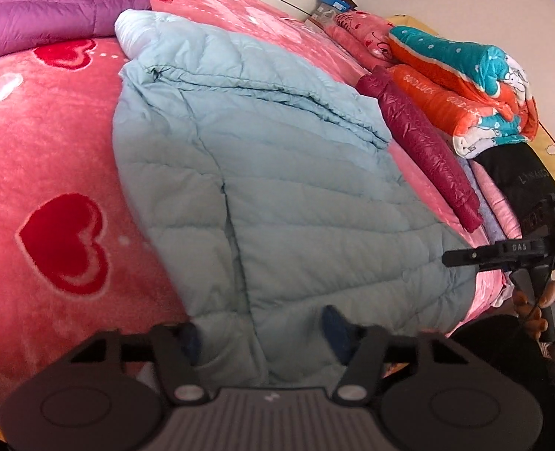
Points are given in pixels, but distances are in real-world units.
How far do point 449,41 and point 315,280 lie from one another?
107.0cm

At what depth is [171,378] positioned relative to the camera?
61mm

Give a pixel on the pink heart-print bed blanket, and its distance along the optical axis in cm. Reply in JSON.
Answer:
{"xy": [51, 153], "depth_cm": 12.7}

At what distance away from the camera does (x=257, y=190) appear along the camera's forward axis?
18.7 centimetres

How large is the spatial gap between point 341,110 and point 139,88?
24.7 cm

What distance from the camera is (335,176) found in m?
0.254

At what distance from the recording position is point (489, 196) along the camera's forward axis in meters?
0.714

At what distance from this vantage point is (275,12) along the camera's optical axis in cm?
100.4

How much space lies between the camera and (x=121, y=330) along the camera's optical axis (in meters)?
0.107

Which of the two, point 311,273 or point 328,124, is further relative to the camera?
point 328,124

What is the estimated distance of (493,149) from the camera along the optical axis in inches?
28.57

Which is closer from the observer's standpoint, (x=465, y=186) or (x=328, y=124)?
(x=328, y=124)

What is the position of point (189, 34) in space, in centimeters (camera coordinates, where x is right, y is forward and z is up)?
(-8.3, 21.2, 18.7)

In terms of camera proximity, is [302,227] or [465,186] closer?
[302,227]

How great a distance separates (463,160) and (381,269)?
2.717ft

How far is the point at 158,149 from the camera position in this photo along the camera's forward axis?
6.52 inches

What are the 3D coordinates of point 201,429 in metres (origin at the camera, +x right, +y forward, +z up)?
(-0.016, 0.044, -0.041)

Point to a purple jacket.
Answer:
(51, 13)

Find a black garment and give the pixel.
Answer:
[522, 172]

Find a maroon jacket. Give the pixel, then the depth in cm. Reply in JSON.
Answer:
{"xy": [421, 146], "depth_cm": 57.6}

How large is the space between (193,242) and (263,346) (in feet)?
0.213
